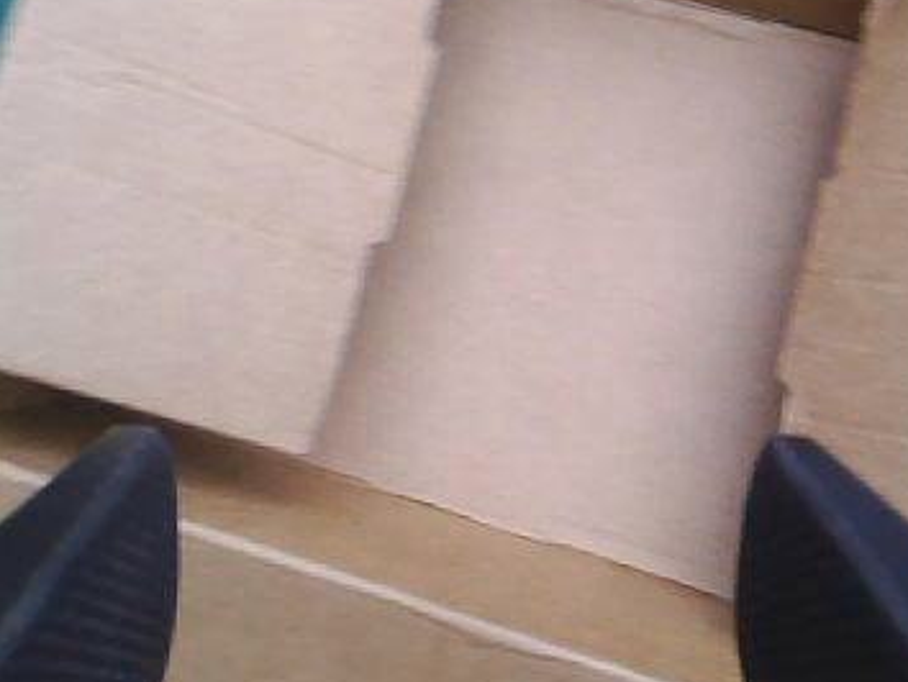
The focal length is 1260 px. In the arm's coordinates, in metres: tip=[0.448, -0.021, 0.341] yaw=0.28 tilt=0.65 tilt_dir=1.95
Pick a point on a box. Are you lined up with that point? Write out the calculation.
Box: at (291, 221)
Where the gripper would land if lowered vertically: (506, 551)
Error right in the image ≈ -0.054 m
Error up in the image ≈ 0.079 m
Image right, in the arm's axes = (cos(yaw), sin(yaw)) = (cos(0.28), sin(0.28)) = (0.961, 0.276)
Image up, in the arm's axes = (-sin(yaw), cos(yaw)) = (-0.276, 0.961)
Move = error right × image right + error up × image up = -0.054 × (0.961, 0.276) + 0.079 × (-0.276, 0.961) = (-0.074, 0.061) m
New position = tip + move = (0.448, -0.021) + (-0.074, 0.061) = (0.374, 0.040) m
Distance to move = √((-0.074)² + 0.061²) = 0.096 m
Lined up (within 0.02 m)? 0.096 ≥ 0.02, so no
